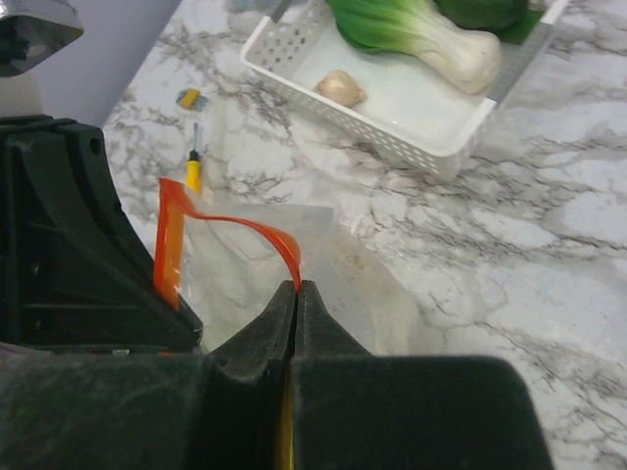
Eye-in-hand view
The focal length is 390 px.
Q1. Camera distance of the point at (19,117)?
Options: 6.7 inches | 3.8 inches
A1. 6.7 inches

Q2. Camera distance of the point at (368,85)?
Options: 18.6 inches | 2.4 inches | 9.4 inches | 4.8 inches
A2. 18.6 inches

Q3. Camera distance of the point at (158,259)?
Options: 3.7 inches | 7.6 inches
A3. 7.6 inches

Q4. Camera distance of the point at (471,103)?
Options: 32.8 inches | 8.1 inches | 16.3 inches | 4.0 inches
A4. 16.3 inches

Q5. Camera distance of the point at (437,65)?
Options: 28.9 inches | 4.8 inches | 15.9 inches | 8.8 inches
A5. 15.9 inches

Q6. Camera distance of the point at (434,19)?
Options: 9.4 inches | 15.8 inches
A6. 15.8 inches

